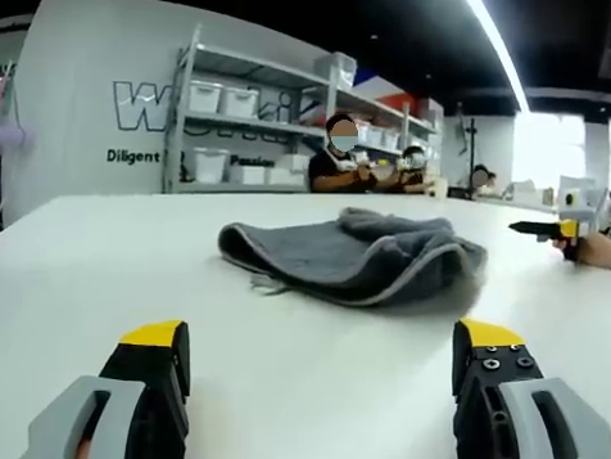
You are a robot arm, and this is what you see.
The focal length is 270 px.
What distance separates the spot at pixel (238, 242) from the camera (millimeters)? 334 millimeters.
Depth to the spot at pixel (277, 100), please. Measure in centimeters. 297.2 centimeters.
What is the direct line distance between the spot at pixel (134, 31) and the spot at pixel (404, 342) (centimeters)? 304.6 centimeters.
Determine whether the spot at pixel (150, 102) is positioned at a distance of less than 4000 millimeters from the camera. Yep.
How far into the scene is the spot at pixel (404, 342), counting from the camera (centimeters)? 17.6 centimeters.
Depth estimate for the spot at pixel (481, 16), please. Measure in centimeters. 158.2 centimeters.
